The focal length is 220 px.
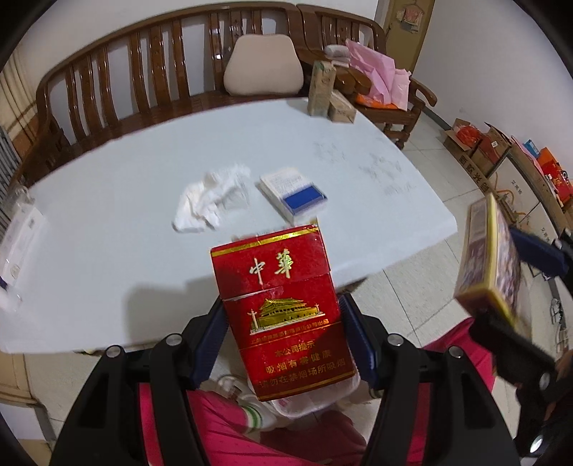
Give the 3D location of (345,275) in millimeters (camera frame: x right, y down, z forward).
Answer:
(74, 41, 258)

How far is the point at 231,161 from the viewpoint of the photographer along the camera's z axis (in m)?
0.341

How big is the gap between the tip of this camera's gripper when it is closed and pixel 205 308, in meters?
0.132

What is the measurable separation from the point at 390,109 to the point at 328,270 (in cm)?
123.8

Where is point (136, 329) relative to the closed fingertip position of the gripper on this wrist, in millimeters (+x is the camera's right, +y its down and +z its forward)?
(-172, 68, 68)

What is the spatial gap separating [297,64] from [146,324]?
1.202 meters

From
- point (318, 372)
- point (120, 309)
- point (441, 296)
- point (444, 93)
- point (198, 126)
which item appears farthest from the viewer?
point (444, 93)

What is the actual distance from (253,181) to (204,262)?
14.2 centimetres

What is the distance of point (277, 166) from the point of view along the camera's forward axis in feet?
1.117

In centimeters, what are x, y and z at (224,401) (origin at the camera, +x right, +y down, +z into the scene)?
(-12.3, 32.5, 34.7)

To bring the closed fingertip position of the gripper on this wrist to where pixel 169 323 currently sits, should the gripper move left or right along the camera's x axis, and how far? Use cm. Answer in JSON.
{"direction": "left", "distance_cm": 12.9}

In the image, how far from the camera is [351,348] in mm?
92

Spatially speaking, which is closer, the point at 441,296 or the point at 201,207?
the point at 201,207

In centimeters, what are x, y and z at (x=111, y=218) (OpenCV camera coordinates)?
(-27.5, -3.6, 27.0)

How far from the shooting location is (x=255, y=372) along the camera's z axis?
95 mm

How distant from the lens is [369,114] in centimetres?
92.3

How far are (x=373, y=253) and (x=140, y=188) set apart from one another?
1.228ft

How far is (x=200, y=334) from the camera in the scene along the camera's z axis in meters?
0.078

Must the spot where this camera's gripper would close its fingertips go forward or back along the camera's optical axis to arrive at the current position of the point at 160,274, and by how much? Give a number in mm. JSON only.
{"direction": "forward", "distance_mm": 105}

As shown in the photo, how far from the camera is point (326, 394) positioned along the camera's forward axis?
444 millimetres

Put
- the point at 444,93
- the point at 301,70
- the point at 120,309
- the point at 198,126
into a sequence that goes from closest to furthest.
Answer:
the point at 120,309 < the point at 198,126 < the point at 301,70 < the point at 444,93

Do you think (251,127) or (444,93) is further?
(444,93)

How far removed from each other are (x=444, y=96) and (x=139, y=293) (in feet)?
9.451

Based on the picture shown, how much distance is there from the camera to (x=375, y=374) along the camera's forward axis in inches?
2.44

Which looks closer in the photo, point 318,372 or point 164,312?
point 318,372

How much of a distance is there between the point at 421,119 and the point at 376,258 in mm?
2374

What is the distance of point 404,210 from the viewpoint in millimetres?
315
